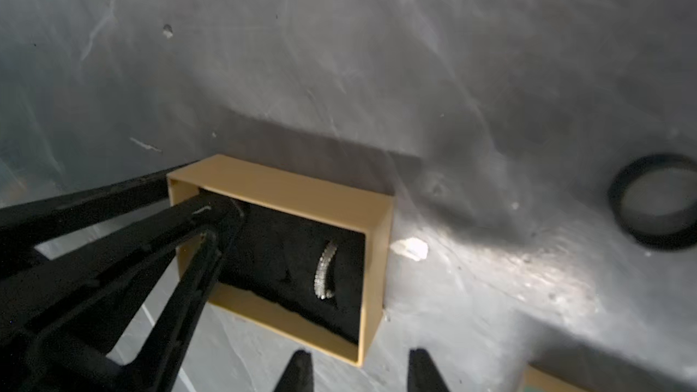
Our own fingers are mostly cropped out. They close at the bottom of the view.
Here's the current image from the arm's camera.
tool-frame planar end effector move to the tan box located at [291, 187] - Left 2.1 cm, up 2.2 cm.
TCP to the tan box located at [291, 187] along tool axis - 5.0 cm.
